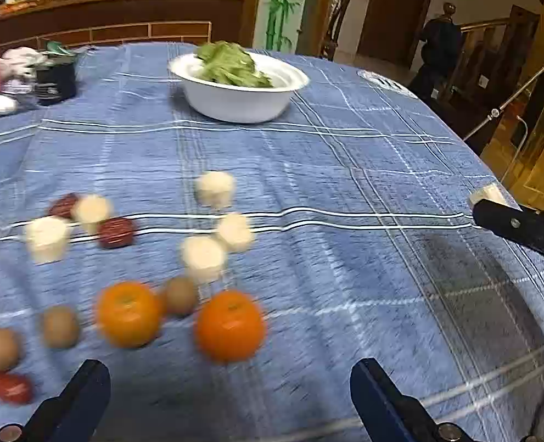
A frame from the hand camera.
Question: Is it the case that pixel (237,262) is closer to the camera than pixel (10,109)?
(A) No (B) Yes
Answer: (B) Yes

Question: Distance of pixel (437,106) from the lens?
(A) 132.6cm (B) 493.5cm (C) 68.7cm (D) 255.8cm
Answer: (D) 255.8cm

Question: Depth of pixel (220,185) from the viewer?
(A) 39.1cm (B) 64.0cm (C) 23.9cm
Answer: (C) 23.9cm

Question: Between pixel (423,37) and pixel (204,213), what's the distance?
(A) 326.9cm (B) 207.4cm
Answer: (A) 326.9cm

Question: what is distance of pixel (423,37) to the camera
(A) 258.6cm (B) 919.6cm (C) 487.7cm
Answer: (A) 258.6cm

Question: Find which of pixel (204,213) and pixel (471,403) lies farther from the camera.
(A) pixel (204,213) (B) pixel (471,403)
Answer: (A) pixel (204,213)

